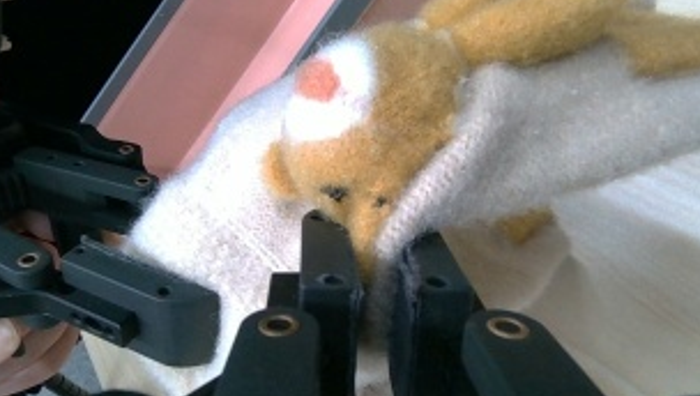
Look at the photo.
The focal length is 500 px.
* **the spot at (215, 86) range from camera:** 42.1 centimeters
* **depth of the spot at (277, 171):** 10.7 centimeters
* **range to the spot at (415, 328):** 7.6 centimeters
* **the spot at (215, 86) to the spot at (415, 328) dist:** 38.4 centimeters
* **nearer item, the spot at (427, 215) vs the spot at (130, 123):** The spot at (427, 215)
